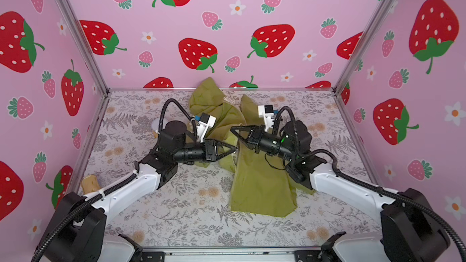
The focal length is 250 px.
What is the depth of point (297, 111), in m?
1.160
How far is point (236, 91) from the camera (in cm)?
125.0
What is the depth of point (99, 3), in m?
0.934
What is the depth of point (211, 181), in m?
0.940
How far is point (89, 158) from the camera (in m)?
1.007
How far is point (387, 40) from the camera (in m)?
0.946
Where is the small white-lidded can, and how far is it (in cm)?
(155, 126), 102.5 cm
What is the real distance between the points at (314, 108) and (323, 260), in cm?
67.6
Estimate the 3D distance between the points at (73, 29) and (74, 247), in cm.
84.3
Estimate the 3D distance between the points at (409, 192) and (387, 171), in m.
0.570
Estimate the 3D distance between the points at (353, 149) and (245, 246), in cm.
60.5
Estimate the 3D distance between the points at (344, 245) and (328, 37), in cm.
81.4
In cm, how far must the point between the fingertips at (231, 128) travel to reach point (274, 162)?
16.2
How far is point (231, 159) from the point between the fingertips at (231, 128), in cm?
17.6
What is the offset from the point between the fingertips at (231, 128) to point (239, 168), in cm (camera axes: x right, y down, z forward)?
4.2, 15.6, 13.9
